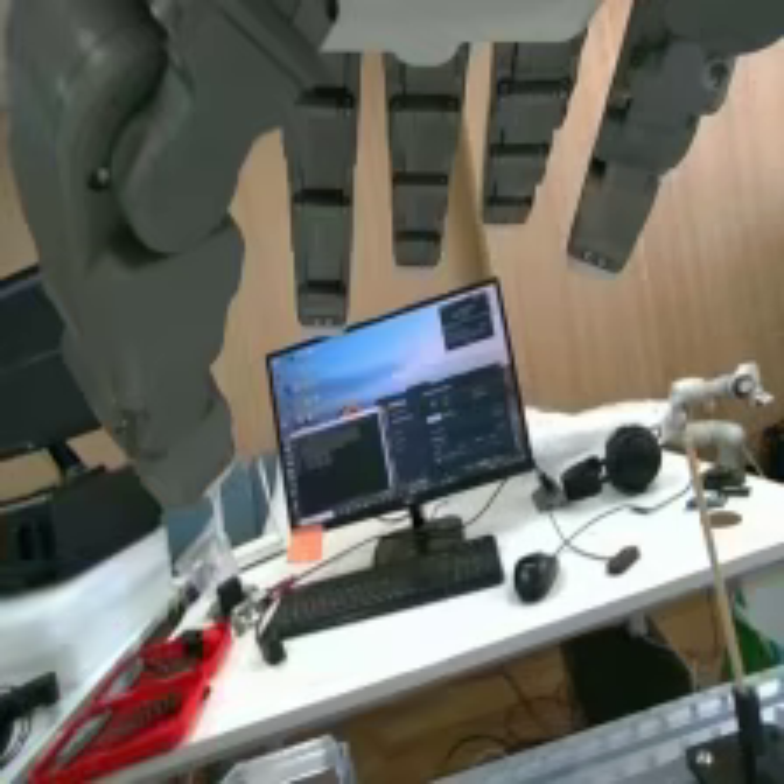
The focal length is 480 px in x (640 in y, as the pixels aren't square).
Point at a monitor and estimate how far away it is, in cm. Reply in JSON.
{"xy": [411, 407], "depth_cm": 103.7}
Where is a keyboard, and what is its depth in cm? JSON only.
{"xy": [467, 568], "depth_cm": 85.0}
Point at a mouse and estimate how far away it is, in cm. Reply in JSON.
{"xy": [533, 575], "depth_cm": 73.2}
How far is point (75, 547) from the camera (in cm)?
98.3
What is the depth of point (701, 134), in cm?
267.6
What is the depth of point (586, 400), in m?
2.556
